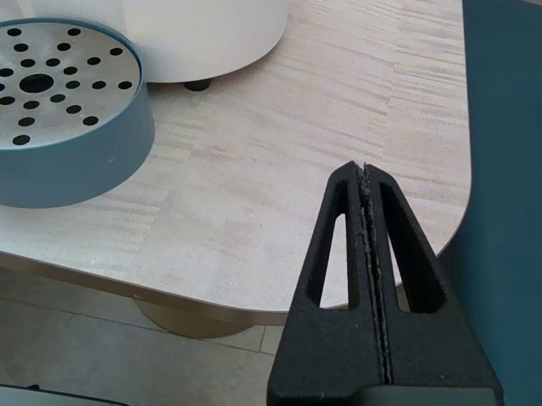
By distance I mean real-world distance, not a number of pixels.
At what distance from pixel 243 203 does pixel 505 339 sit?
0.51 m

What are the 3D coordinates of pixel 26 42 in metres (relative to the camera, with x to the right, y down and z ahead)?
(-0.149, -0.099, 0.282)

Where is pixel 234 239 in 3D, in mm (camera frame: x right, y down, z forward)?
(-19, 20, 248)

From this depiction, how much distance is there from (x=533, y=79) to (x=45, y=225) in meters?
1.05

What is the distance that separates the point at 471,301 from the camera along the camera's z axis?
614 mm

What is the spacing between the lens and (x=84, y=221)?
0.25m

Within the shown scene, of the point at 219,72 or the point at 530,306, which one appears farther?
the point at 530,306

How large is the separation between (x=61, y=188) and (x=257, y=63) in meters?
0.18

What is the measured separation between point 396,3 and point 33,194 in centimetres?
37.2

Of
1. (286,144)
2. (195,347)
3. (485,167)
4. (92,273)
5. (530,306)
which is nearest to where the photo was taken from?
(92,273)

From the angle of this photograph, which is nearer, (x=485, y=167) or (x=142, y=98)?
(x=142, y=98)

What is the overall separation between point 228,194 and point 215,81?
11.3cm

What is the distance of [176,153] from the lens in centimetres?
28.9

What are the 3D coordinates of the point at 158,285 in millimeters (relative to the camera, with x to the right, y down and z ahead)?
(-56, 42, 228)

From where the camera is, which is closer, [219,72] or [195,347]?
[219,72]

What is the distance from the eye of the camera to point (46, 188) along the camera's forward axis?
0.25 metres

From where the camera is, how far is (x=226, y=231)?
0.825 ft

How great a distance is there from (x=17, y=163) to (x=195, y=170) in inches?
3.67

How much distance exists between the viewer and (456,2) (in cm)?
44.9

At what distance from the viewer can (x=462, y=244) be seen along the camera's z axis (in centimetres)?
67.6

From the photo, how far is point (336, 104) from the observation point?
0.33 meters

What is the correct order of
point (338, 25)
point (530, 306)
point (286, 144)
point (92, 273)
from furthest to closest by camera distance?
point (530, 306)
point (338, 25)
point (286, 144)
point (92, 273)

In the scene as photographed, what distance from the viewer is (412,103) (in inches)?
13.49
